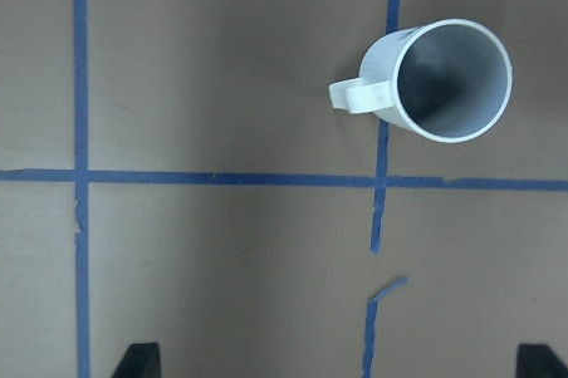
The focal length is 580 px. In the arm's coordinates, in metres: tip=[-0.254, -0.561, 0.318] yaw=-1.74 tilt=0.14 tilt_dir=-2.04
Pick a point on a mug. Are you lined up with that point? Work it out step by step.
Mug: pixel (434, 78)
Going straight down, the gripper lands at: (250, 163)
Error right in the picture ≈ 0.152 m
Error up in the picture ≈ 0.067 m
Picture right, in the arm's axes = (cos(yaw), sin(yaw)) = (cos(-1.74), sin(-1.74)) = (-0.168, -0.986)
Picture up, in the arm's axes = (-sin(yaw), cos(yaw)) = (0.986, -0.168)
Move = error right · picture right + error up · picture up = 0.152 · (-0.168, -0.986) + 0.067 · (0.986, -0.168) = (0.041, -0.161) m
Goal = tip + move = (-0.254, -0.561) + (0.041, -0.161) = (-0.213, -0.722) m
Length of the move = √(0.041² + (-0.161)²) = 0.166 m
Lined up (within 0.02 m)? 0.166 ≥ 0.02, so no
